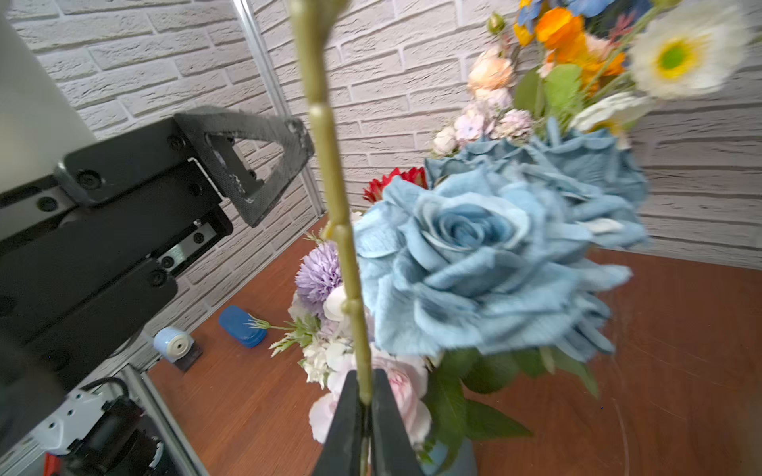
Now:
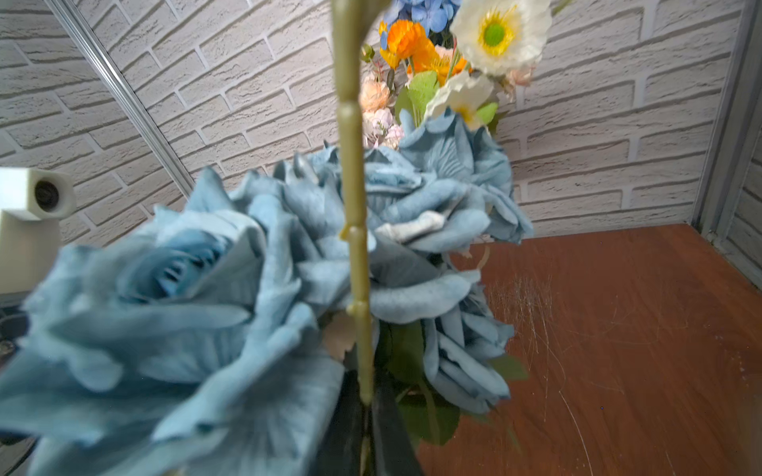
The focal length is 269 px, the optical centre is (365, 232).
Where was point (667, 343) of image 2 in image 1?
[759, 395]
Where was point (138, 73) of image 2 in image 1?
[268, 16]
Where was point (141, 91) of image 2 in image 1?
[267, 34]
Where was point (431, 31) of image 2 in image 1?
[584, 17]
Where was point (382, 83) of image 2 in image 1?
[506, 61]
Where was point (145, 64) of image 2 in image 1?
[275, 9]
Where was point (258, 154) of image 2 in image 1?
[357, 109]
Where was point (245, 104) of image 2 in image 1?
[357, 59]
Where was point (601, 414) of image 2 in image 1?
[653, 431]
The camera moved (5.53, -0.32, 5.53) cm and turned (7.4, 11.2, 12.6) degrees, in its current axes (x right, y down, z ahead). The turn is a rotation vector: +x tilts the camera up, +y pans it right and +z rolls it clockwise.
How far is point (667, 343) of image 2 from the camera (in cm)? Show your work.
Match in image 1: (759, 395)
Lens distortion: small, but non-square pixels can throw off triangulation
Estimated depth: about 35.2 cm
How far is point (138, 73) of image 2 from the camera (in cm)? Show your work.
Match in image 1: (268, 16)
Lens distortion: small, but non-square pixels can throw off triangulation
Estimated depth: about 69.8 cm
